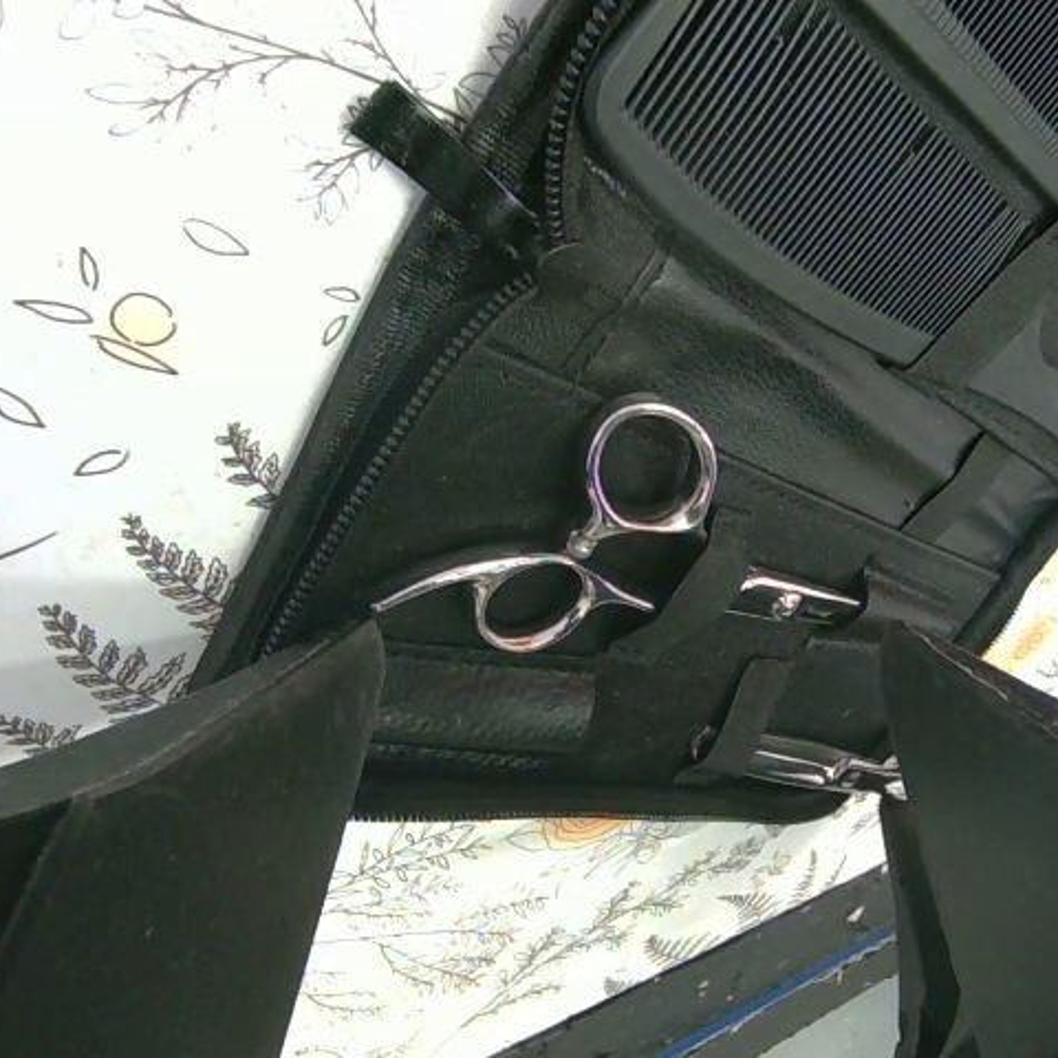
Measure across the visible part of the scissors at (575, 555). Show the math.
True size ≈ 5.5 cm
Edge pixels: (482, 634), (711, 441)
Apparent size = √((711 − 482)² + (634 − 441)²) = 299 px
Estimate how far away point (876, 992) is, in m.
0.478
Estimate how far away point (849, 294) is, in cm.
15.5
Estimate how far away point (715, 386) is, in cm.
15.9
